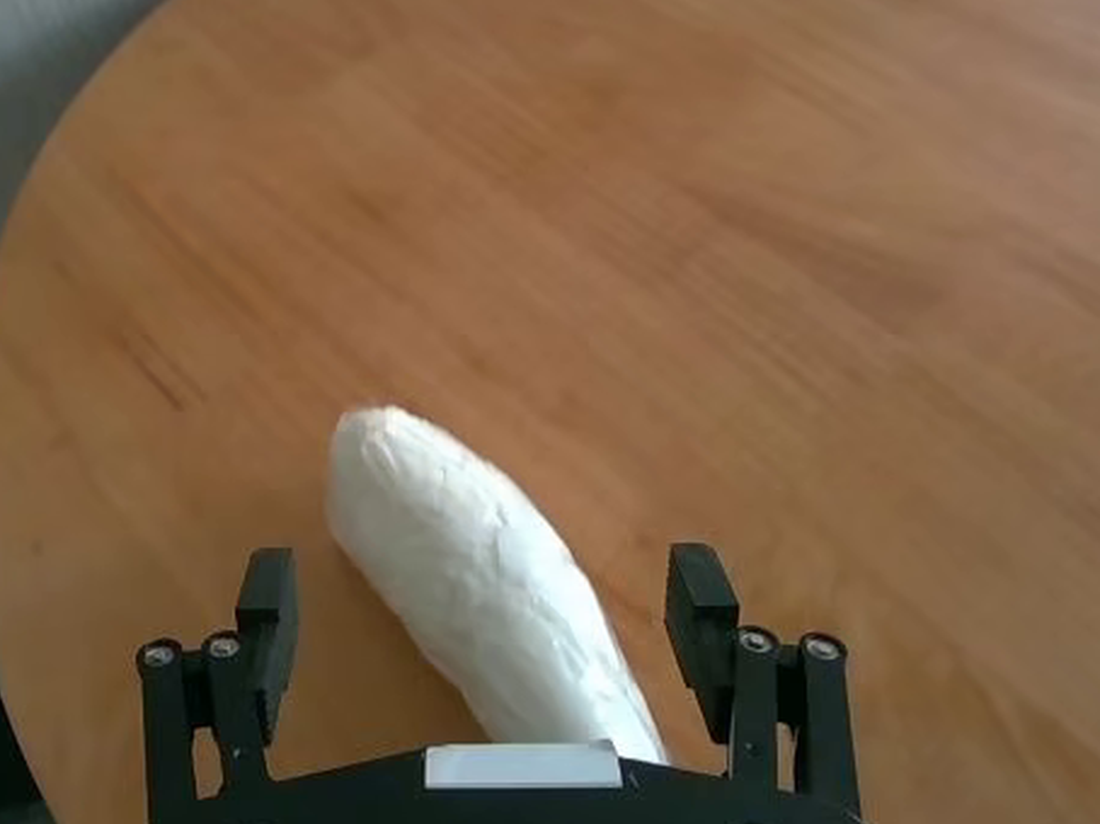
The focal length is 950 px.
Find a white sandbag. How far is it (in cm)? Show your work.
Location: (451, 544)
Edges: (422, 651), (562, 543)
Size in the image = √((562 − 422)² + (651 − 543)²) = 177 px
Physical size ≈ 4.4 cm
Depth = focal length × physical size ÷ size in the image = 950 × 4.4 ÷ 177 = 23.6 cm
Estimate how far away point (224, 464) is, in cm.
30.6
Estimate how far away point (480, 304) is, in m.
0.34
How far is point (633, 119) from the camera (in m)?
0.39
